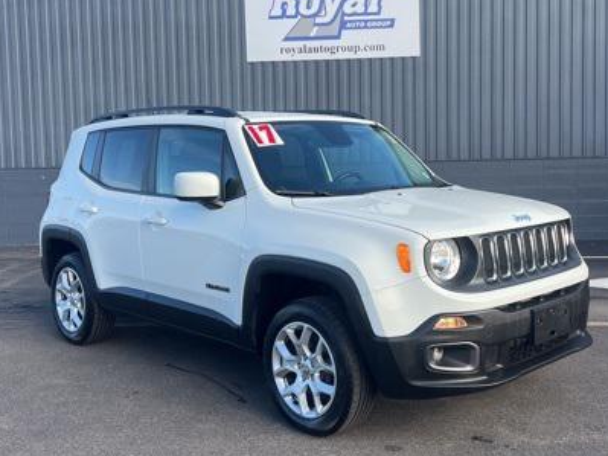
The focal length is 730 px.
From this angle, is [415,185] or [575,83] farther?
[575,83]

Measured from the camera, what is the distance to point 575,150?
40.6ft

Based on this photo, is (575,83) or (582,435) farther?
(575,83)

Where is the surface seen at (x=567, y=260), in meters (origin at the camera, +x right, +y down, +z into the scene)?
(1.69, 0.21, 4.57)

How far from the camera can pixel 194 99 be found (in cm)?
1337

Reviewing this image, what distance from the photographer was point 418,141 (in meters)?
12.8

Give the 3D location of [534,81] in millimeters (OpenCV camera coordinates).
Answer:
(4033, -2564, 12421)

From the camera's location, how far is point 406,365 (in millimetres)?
3723

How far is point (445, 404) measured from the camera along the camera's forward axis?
4.63 meters

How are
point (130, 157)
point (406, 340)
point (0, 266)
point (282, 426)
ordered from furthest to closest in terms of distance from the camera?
point (0, 266) → point (130, 157) → point (282, 426) → point (406, 340)

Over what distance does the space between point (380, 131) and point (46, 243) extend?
3.16m

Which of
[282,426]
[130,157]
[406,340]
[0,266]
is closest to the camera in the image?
[406,340]

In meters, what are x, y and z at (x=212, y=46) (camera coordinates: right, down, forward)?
(-1.64, -3.27, 13.17)

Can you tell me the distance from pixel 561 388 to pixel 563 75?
8.83 meters

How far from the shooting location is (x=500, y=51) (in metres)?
12.5

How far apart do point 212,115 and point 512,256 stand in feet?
7.54

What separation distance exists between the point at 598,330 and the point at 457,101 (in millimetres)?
7000

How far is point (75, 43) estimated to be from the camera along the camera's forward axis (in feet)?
44.5

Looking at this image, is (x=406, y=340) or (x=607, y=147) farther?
(x=607, y=147)

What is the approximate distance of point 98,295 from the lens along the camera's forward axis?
5.94 m

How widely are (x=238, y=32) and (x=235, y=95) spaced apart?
44.0 inches

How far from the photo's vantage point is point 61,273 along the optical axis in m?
6.48

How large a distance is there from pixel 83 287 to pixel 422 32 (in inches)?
335
